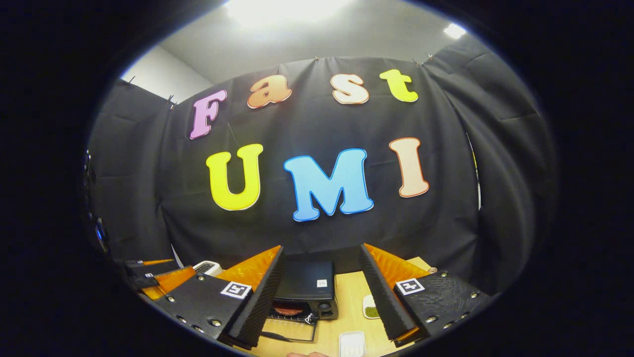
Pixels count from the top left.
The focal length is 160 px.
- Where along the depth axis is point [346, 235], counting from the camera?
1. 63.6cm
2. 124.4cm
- 1
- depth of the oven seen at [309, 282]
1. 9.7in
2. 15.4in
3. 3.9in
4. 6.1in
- 2
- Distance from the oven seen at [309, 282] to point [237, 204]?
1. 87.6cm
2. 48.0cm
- 2
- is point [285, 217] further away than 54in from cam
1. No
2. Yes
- 1
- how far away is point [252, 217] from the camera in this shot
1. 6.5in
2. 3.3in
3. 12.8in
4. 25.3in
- 4
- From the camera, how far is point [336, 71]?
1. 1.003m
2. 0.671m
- 2
